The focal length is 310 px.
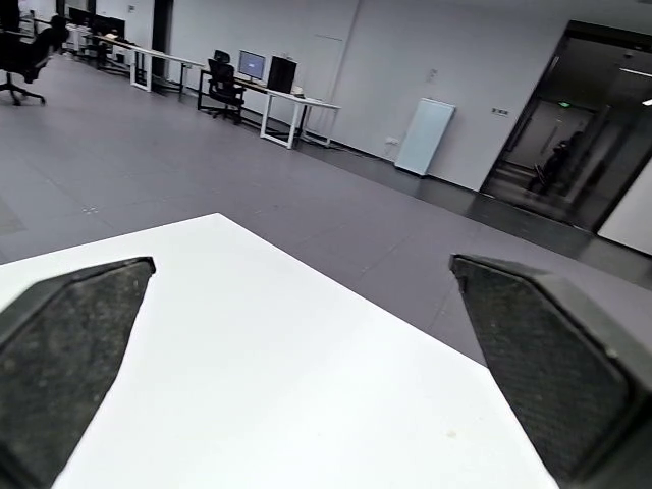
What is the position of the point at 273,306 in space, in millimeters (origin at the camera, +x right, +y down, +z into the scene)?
(-60, 70, 406)

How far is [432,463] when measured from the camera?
27.6 cm

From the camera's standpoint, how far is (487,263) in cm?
8.0

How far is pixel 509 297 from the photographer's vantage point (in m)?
0.071

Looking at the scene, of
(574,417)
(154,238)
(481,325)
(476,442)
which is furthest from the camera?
(154,238)

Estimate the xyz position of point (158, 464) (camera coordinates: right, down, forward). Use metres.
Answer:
(-0.116, 0.153, 0.224)

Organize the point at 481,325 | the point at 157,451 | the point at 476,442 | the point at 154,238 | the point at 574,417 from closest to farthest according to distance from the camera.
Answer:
the point at 574,417, the point at 481,325, the point at 157,451, the point at 476,442, the point at 154,238

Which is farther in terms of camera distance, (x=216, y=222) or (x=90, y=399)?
(x=216, y=222)

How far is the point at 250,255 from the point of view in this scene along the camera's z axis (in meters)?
0.501

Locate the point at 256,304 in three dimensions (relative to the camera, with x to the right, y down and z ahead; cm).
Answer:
(-8.2, 6.6, 40.1)

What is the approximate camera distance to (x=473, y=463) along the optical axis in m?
0.284

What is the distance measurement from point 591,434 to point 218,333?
33.9cm

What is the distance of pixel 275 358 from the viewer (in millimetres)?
334

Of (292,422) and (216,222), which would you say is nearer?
(292,422)

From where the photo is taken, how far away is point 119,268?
0.082 meters

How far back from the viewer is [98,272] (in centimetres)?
7.4

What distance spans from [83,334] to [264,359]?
279 millimetres

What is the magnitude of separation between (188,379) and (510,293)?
0.293 m

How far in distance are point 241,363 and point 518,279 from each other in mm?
300

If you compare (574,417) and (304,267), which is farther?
(304,267)

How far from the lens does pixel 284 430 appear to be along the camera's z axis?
269 millimetres

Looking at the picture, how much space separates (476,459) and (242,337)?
25.9 centimetres
